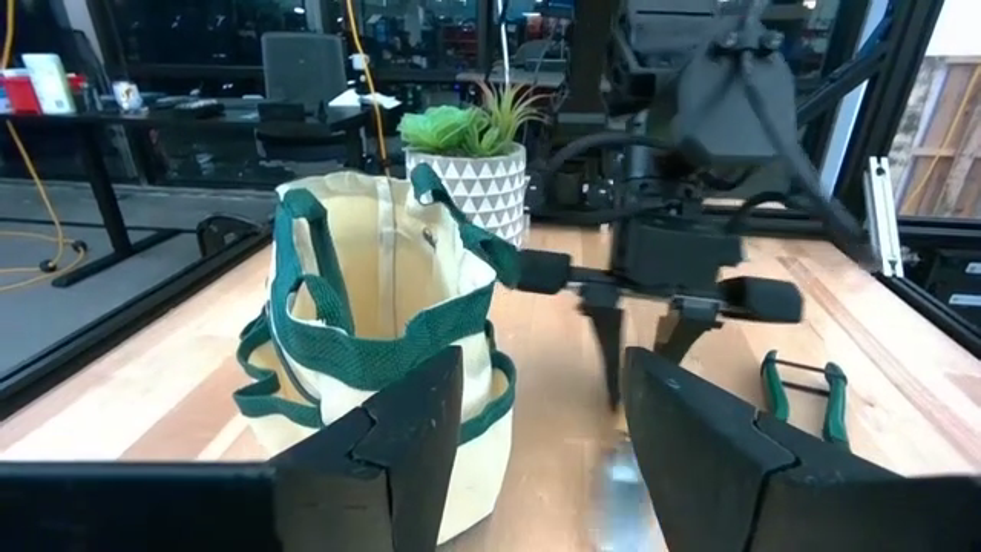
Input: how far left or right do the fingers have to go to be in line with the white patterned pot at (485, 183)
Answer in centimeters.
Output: For the white patterned pot at (485, 183): 2.2 cm left.
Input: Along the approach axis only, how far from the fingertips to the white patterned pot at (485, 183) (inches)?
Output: It's 16.4 in.
